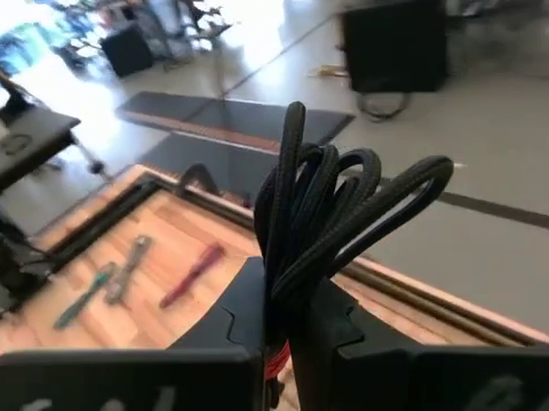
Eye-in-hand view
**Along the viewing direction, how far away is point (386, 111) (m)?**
2.48 meters

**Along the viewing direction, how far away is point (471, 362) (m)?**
0.04 meters

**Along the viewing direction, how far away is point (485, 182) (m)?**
1.84 meters

